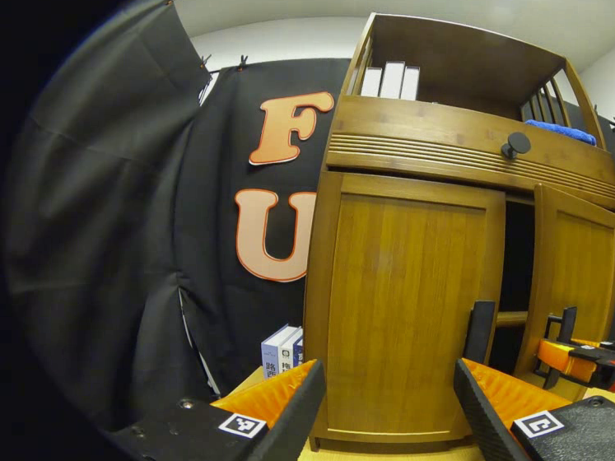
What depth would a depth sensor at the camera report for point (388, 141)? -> 34.3 centimetres.
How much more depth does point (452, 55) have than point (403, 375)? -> 20.4 centimetres.
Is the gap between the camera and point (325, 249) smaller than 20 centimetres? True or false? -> False.
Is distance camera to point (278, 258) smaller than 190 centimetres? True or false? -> True.
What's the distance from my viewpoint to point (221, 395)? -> 85.7 centimetres.
